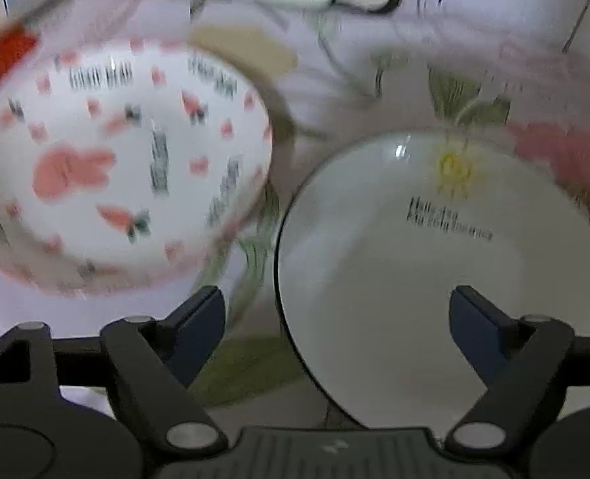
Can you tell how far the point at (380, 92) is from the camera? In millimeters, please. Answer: It's 370 mm away.
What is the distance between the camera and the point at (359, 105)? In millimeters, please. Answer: About 359 mm from the camera.
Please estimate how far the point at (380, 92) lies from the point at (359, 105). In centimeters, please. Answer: roughly 2.5 cm
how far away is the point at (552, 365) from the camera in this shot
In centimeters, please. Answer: 7.8 cm, roughly.
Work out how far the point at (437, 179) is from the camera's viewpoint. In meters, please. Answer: 0.310 m.
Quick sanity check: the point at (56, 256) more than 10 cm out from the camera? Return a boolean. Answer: true
